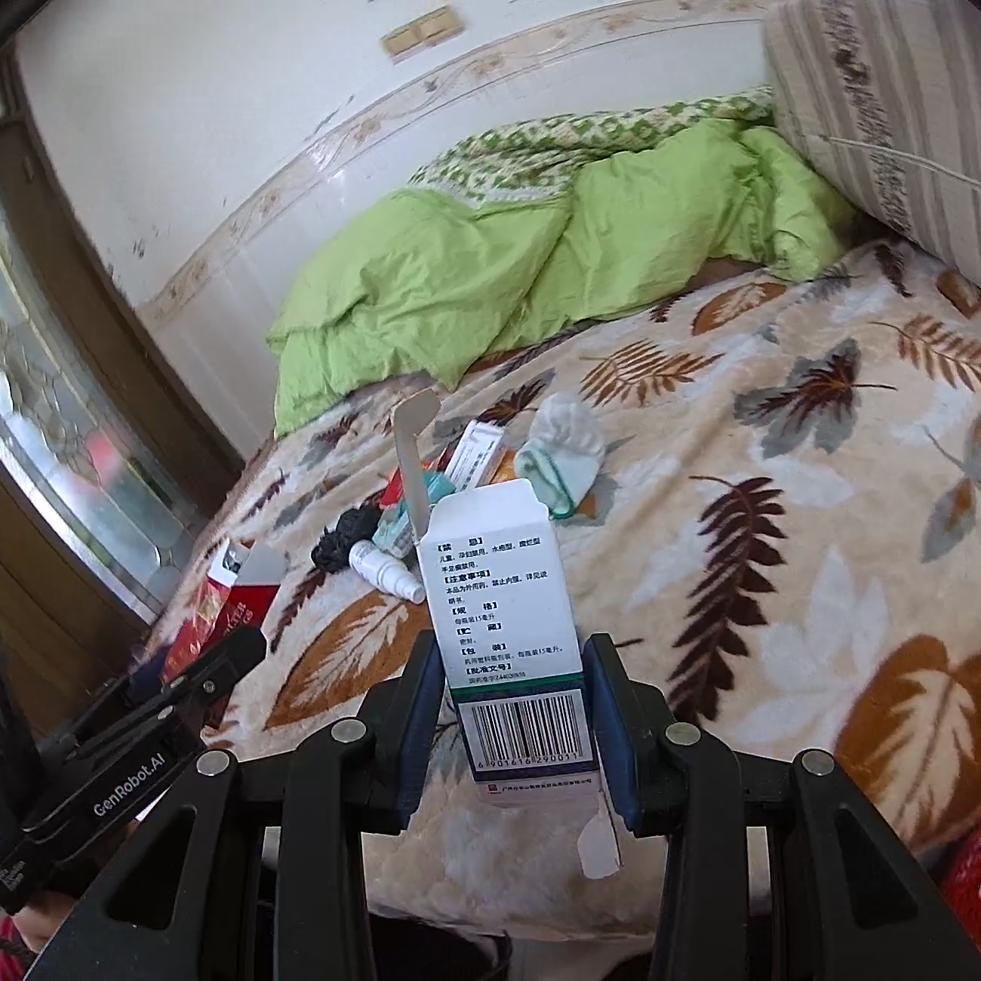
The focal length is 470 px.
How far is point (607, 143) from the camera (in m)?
0.60
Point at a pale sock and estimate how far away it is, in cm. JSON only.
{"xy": [564, 446], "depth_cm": 36.0}
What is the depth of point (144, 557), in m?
0.87
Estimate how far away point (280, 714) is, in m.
0.31
